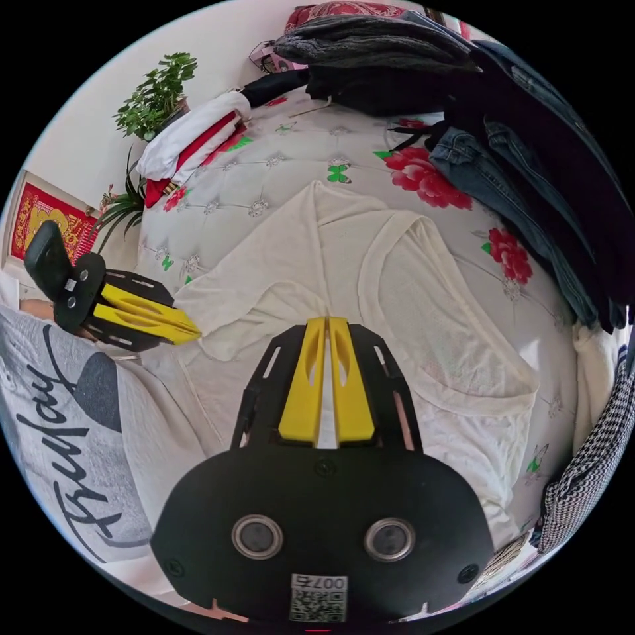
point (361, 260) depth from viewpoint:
18 centimetres.
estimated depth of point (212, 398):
18 centimetres.
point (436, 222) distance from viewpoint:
17 centimetres.
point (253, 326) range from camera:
19 centimetres.
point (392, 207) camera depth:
19 centimetres.
